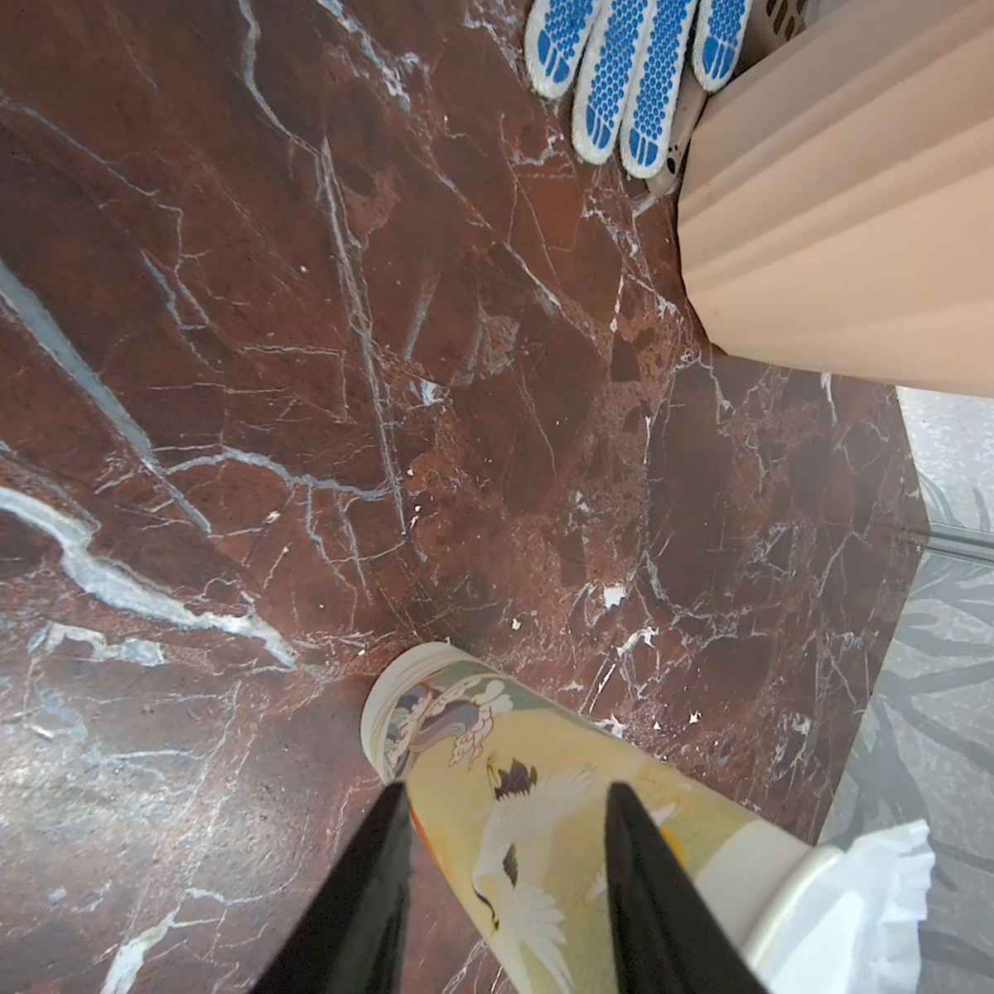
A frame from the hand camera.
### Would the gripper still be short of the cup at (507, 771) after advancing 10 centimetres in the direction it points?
no

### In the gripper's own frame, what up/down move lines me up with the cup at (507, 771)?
6.4 centimetres down

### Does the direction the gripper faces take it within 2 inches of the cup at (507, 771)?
no

